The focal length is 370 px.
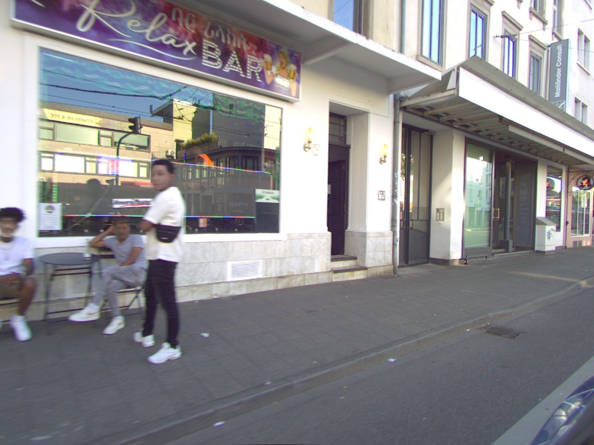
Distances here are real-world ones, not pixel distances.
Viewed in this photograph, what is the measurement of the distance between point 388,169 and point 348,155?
0.95 metres

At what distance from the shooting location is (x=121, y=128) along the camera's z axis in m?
9.68

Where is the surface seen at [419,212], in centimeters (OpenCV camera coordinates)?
(351, -28, 1075)

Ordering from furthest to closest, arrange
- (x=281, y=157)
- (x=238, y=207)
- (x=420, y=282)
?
(x=420, y=282) → (x=281, y=157) → (x=238, y=207)

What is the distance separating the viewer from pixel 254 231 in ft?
20.0

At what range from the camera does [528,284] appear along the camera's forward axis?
27.5ft

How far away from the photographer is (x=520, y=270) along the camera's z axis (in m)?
9.82

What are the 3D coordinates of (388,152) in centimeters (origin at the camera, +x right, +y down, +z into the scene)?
(202, -150, 826)

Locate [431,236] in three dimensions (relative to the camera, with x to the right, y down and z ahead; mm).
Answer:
(3772, 362, 10544)

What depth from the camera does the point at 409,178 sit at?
11.2 meters

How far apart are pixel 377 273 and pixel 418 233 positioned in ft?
11.5

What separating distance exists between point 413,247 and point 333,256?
425 cm

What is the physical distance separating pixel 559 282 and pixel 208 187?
27.3 feet

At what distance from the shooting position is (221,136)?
8.90m

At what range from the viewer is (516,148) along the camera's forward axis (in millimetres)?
12767

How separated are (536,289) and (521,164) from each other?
26.8 ft

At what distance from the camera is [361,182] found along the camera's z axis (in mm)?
8019

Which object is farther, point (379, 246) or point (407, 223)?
point (407, 223)

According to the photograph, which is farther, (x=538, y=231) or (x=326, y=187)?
(x=538, y=231)

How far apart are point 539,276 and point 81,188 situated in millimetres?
10032

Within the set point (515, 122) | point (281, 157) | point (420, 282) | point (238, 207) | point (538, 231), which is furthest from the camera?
point (538, 231)

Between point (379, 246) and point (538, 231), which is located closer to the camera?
point (379, 246)

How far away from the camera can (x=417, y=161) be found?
11014 mm
